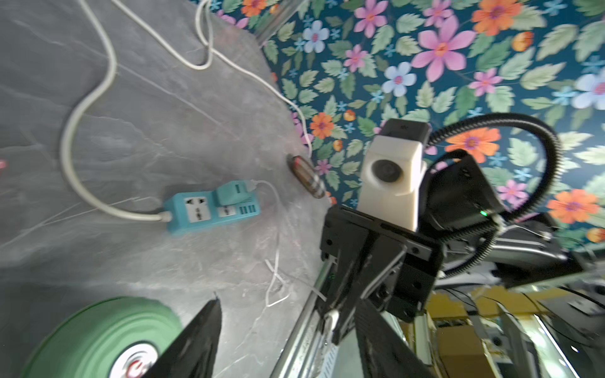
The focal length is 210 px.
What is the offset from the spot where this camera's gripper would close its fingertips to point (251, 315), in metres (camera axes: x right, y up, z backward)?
(-0.067, -0.141, -0.251)

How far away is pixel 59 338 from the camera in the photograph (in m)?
0.12

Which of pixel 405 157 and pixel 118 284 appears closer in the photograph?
pixel 405 157

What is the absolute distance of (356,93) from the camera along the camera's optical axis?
713 mm

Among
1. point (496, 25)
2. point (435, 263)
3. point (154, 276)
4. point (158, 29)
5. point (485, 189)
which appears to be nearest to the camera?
point (435, 263)

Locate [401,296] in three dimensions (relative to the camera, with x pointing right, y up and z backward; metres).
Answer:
(0.086, -0.079, -0.166)

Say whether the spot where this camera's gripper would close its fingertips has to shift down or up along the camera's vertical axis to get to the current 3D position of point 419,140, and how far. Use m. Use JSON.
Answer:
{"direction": "up", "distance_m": 0.079}

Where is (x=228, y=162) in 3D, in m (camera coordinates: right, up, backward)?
(-0.129, 0.052, -0.427)

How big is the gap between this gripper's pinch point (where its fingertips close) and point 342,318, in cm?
5.0

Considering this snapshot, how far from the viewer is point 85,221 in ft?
0.74

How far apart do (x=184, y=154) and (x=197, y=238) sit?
134 mm

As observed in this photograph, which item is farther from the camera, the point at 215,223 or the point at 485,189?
the point at 215,223

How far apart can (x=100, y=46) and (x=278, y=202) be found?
0.39 meters

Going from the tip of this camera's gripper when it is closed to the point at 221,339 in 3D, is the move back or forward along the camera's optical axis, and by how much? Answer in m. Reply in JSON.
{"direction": "back", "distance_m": 0.024}

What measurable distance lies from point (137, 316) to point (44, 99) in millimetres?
257

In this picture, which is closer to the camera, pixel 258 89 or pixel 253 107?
pixel 253 107

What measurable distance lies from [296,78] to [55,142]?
0.70 metres

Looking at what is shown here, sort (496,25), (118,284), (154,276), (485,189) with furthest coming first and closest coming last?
(496,25), (154,276), (118,284), (485,189)

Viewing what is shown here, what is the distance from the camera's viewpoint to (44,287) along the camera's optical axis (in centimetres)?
18.8

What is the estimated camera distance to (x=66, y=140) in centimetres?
23.4

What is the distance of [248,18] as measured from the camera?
67.1cm

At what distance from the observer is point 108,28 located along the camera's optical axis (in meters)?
0.32

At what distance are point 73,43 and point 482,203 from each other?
1.642 ft

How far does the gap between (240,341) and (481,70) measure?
82.5 centimetres

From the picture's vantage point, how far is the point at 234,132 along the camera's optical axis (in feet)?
1.57

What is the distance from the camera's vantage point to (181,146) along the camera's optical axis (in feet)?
1.16

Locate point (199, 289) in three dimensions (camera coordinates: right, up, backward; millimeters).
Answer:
(-129, -130, -294)
